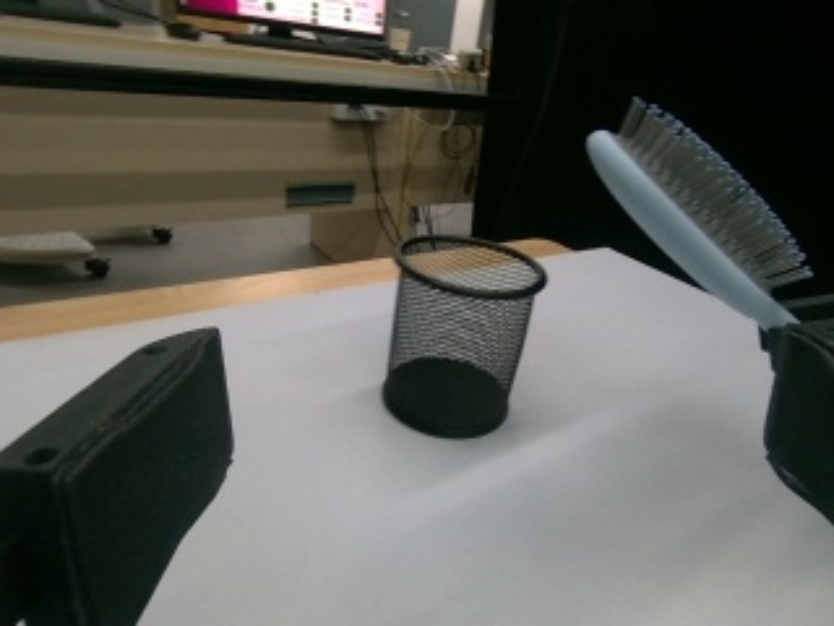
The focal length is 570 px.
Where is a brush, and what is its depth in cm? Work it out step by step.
Pixel: (697, 207)
Edge pixels: (667, 253), (741, 179)
Size in the image = √((741 − 667)² + (253 − 179)²) = 105 px
True size ≈ 4.8 cm
Depth = focal length × true size ÷ size in the image = 570 × 4.8 ÷ 105 = 26.1 cm
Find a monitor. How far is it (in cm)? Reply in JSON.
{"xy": [358, 27], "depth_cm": 177.7}
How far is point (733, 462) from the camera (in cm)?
35.2
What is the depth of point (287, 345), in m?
0.403
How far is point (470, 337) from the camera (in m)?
0.308
